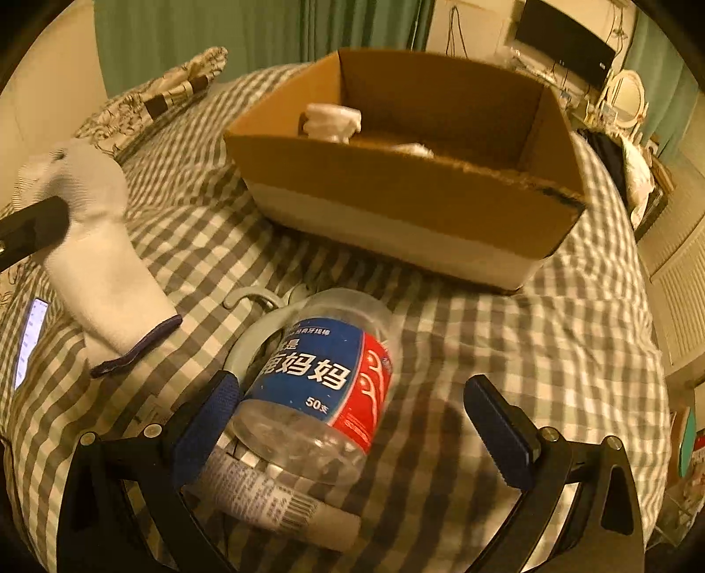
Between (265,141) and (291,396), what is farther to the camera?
(265,141)

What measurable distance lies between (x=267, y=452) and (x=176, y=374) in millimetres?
62

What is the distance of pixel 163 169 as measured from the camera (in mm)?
259

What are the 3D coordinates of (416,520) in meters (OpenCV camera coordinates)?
(0.027, 0.093, 0.082)

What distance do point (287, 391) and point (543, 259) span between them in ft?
0.479

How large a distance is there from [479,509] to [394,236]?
0.497 feet

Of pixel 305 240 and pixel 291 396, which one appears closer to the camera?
pixel 291 396

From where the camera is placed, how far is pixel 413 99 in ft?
0.737

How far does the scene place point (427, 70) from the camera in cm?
18.8

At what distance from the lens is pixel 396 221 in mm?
148

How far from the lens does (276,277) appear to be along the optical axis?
0.632ft

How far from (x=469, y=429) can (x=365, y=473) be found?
5.2 cm

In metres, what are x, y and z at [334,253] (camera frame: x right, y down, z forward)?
(-0.014, -0.033, 0.208)

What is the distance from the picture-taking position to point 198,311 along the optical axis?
13.8 cm

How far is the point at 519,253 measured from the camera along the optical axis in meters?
0.128

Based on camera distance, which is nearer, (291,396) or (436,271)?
(291,396)

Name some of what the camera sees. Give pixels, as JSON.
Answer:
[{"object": "tube", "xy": [273, 498]}, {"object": "clear jar", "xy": [317, 388]}]

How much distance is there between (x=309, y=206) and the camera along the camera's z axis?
169 millimetres
